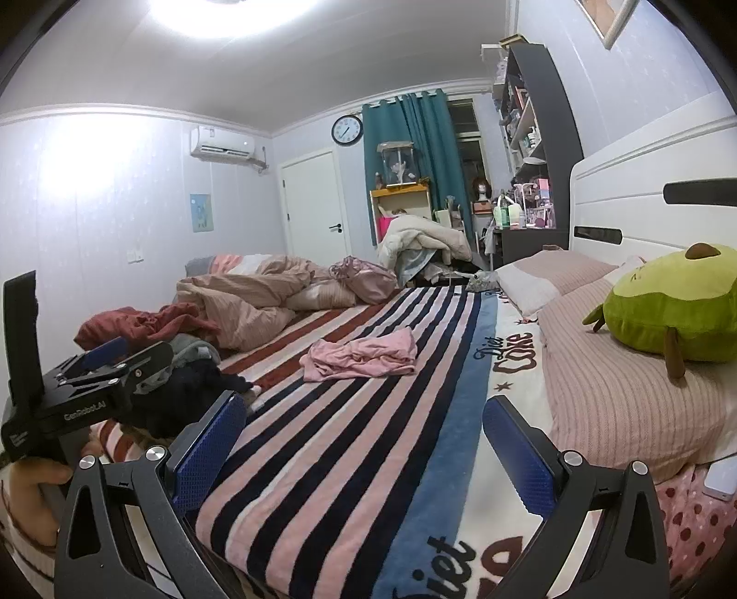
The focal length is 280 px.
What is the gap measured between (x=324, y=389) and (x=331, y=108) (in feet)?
11.98

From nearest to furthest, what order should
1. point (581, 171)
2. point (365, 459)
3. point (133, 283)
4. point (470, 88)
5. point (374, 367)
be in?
point (365, 459) → point (374, 367) → point (581, 171) → point (133, 283) → point (470, 88)

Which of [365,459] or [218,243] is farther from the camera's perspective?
[218,243]

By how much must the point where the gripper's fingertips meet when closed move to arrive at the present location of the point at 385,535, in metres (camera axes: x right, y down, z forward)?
(0.026, 0.212, 0.115)

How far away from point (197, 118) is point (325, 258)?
2.45 m

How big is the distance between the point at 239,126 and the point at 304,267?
2913 millimetres

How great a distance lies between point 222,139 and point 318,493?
11.113 ft

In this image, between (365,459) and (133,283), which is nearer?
(365,459)

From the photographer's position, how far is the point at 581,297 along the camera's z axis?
1.913ft

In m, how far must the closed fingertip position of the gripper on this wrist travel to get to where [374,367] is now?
0.54

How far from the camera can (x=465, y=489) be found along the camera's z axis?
0.29 meters

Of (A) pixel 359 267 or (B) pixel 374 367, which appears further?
(A) pixel 359 267

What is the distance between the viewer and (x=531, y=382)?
47.9cm

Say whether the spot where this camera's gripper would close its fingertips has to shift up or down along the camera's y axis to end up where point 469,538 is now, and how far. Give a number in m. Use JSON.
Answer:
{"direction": "down", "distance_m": 0.208}

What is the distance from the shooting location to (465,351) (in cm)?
69.3

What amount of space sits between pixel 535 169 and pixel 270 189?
320.7 cm

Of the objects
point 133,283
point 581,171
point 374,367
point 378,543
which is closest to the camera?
point 378,543

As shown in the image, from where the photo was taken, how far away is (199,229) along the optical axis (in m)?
2.46

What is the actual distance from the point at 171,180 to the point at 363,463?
2936 millimetres

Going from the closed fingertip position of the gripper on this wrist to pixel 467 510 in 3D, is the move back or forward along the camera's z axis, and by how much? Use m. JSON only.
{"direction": "forward", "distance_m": 0.128}

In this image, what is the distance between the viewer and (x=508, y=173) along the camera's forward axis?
2488mm

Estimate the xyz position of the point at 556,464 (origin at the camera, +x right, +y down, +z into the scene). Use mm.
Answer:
(61, 48, 64)

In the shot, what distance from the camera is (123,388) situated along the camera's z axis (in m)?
0.12

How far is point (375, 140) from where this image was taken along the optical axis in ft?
9.29

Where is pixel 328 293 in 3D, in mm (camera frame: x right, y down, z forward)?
(-149, -87, 1264)

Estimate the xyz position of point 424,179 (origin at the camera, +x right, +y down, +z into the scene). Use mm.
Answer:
(665, -1417, 2705)

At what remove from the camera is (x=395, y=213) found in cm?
295.7
